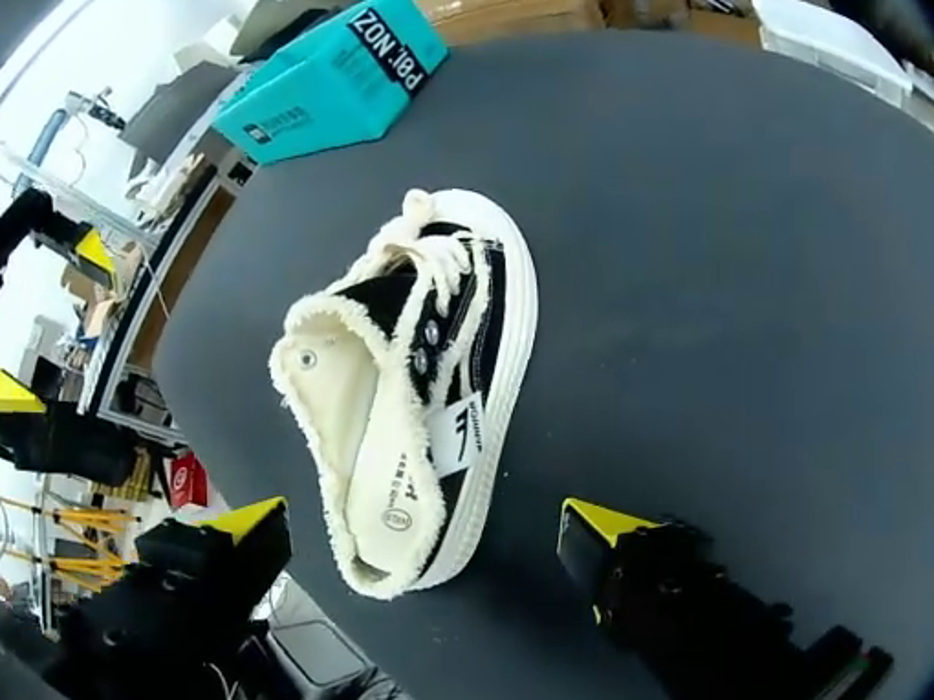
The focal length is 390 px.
The width of the shoe is 141 mm.
